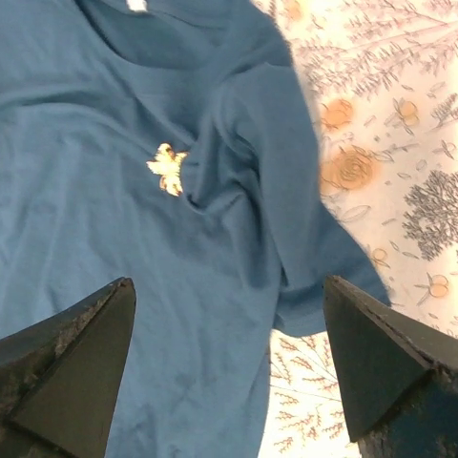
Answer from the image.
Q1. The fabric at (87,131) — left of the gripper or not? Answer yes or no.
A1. yes

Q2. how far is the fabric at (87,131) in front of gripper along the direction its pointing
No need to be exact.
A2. about 21 cm

